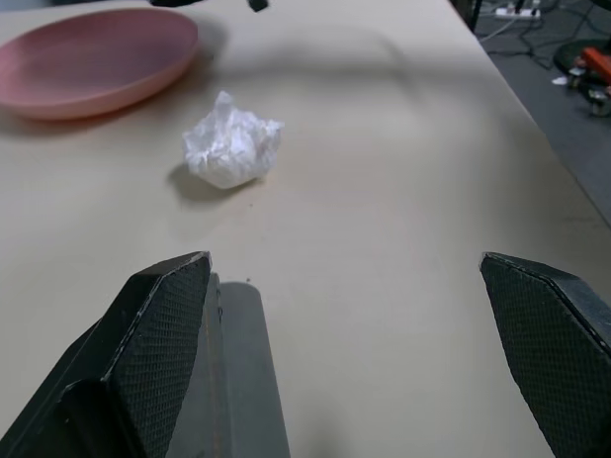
What's the camera depth reading for the spot at (261, 288)?
(A) 426 millimeters
(B) 89 millimeters
(C) 195 millimeters

C

Depth estimate for the spot at (345, 183), please.
(A) 242 millimeters
(B) 132 millimeters

A

How far from the camera would you say the spot at (271, 290) is?
(A) 50 millimeters
(B) 193 millimeters
(C) 99 millimeters

B

Depth-wise, which is further back, the spot at (556, 183) or the spot at (264, 385)?
(A) the spot at (264, 385)
(B) the spot at (556, 183)

B

What distance is there between the spot at (184, 209) and the spot at (556, 183)?
(A) 140 millimeters
(B) 223 millimeters

B

Quick one: depth of the spot at (184, 209)?
(A) 242 millimeters
(B) 78 millimeters
(C) 424 millimeters
(D) 138 millimeters

A

How far apart are the spot at (394, 371) and the spot at (261, 288) in real space, point to point?
(A) 30 millimeters
(B) 47 millimeters
(C) 74 millimeters

C

Is the spot at (394, 371) nearer than 300 millimeters to the camera or not?
(A) Yes
(B) No

A

